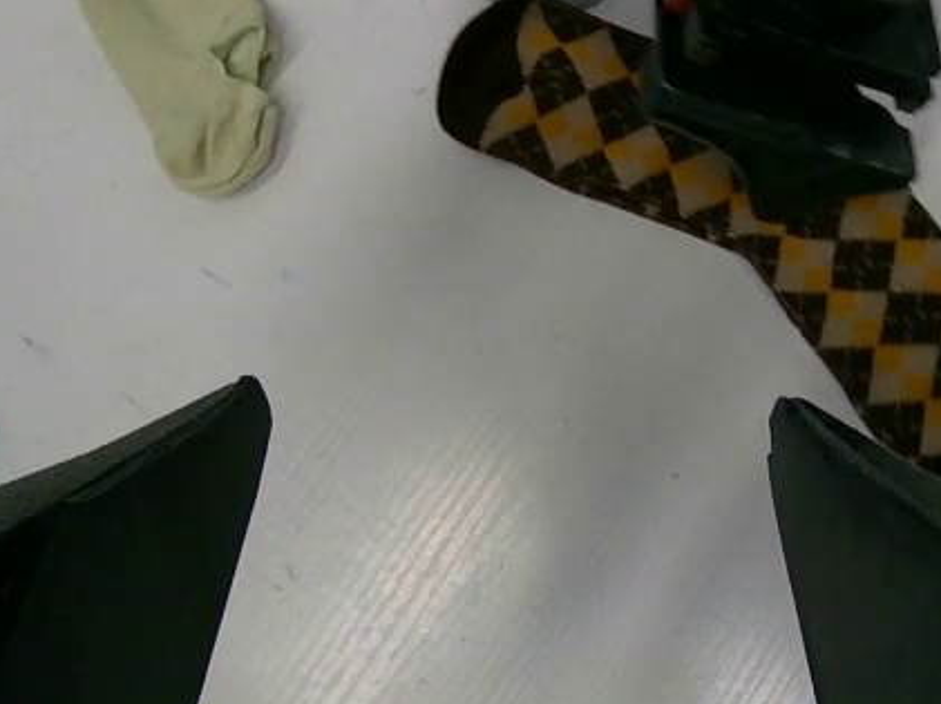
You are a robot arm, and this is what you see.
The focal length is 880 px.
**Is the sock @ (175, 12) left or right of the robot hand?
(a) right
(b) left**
b

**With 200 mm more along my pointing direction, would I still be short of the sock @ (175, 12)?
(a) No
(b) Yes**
b

